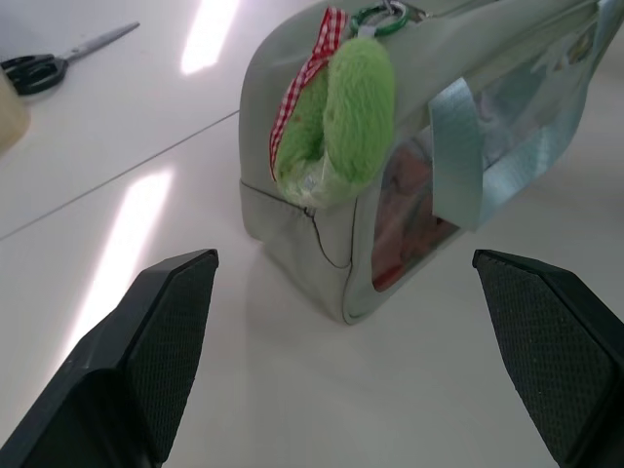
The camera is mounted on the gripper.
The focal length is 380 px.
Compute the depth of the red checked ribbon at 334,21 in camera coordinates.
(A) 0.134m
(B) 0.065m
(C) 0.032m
A
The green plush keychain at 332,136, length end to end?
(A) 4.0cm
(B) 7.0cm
B
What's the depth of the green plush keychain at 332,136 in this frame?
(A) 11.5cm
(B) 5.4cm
A
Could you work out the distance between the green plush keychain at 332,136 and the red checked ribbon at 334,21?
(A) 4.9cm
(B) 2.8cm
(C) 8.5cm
A
